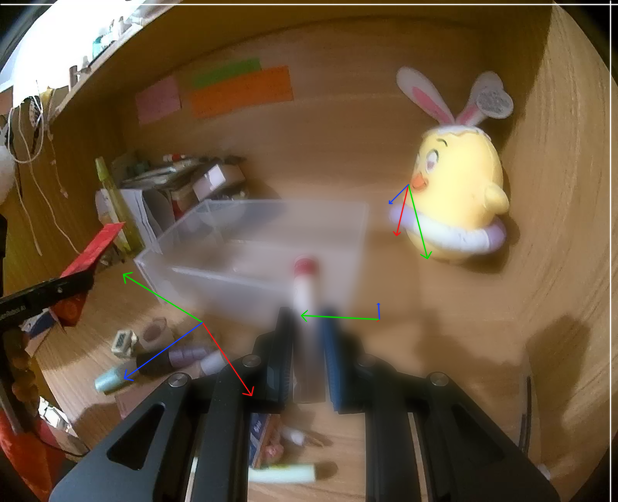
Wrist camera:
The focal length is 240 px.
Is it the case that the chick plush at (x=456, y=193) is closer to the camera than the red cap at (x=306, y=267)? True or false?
false
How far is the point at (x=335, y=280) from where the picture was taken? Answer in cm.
29.0 cm
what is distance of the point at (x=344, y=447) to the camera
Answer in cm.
13.7 cm
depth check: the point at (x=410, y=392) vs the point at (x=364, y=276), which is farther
the point at (x=364, y=276)
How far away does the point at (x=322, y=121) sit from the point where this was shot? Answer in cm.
34.3 cm
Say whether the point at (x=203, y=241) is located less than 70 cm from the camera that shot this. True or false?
true
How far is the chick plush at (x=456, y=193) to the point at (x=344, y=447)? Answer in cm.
26.1 cm
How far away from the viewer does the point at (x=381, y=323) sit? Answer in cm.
22.9 cm
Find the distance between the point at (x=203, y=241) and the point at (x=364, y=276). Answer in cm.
24.9 cm
